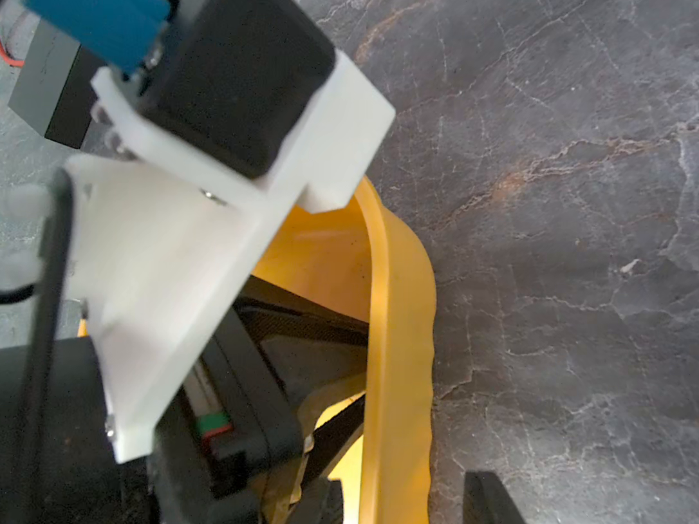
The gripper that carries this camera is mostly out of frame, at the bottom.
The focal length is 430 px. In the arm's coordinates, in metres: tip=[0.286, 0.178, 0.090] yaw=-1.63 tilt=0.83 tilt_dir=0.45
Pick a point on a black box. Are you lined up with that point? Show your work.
Black box: pixel (53, 96)
Spot straight below the gripper: (507, 455)
Offset right in the image ≈ -0.354 m
Offset up in the image ≈ 0.234 m
Image right, in the arm's axes = (cos(yaw), sin(yaw)) = (cos(-1.63), sin(-1.63)) = (-0.059, -0.998)
Image up, in the arm's axes = (-sin(yaw), cos(yaw)) = (0.998, -0.059)
Move = offset right × image right + offset up × image up = -0.354 × (-0.059, -0.998) + 0.234 × (0.998, -0.059) = (0.254, 0.339) m
Goal = tip + move = (0.286, 0.178) + (0.254, 0.339) = (0.540, 0.517) m
Length of the move = √(0.254² + 0.339²) = 0.424 m
Lined up (within 0.02 m)? 0.424 ≥ 0.02, so no
